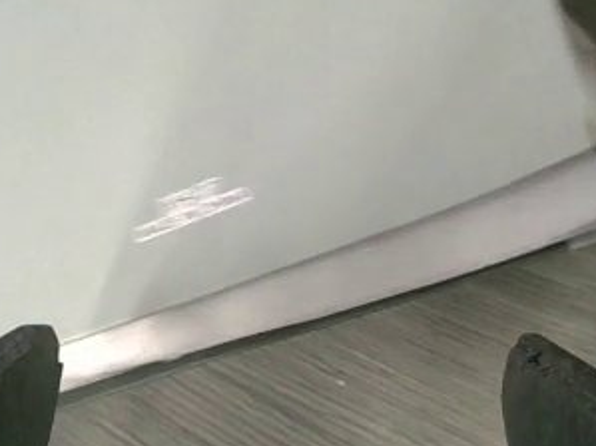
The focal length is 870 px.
[INFO] lens-to-point (413, 86) distance: 17.2 centimetres
[INFO] point (399, 100) distance from viewpoint: 17.2 centimetres
[INFO] lens-to-point (184, 247) distance: 17.7 centimetres
